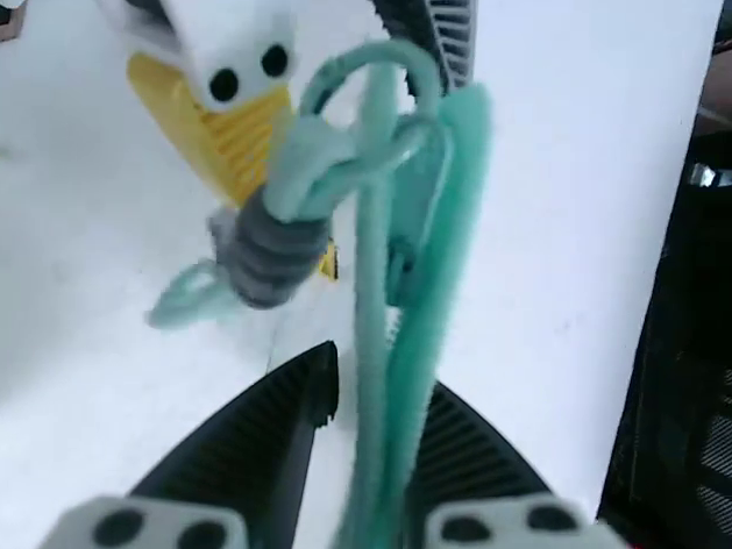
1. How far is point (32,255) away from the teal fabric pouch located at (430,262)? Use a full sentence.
The direct distance between point (32,255) and the teal fabric pouch located at (430,262) works out to 211 mm.
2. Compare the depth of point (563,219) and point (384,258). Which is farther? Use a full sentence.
Between point (563,219) and point (384,258), the greater distance from the camera belongs to point (563,219).
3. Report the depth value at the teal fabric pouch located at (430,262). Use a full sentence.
The scene depth at the teal fabric pouch located at (430,262) is 115 mm.
